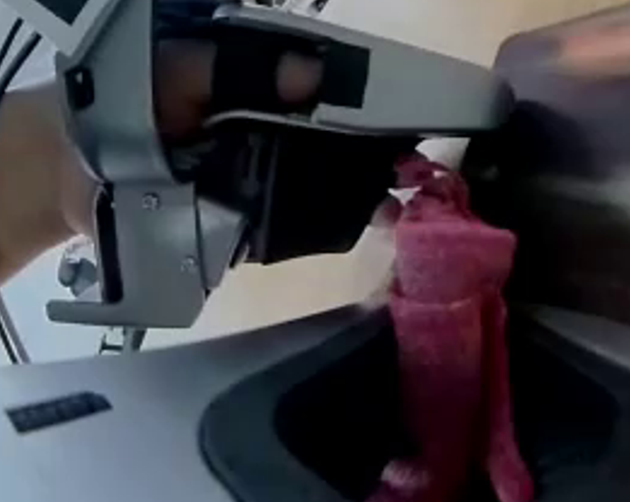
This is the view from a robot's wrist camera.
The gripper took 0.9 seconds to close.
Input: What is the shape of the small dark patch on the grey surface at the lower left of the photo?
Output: A narrow rectangle
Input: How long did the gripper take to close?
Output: 0.9 seconds
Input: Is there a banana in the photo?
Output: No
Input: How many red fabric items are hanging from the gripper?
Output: One
Input: Of the two, point x=471, y=20 and point x=573, y=310, which one is farther back?
Output: point x=471, y=20
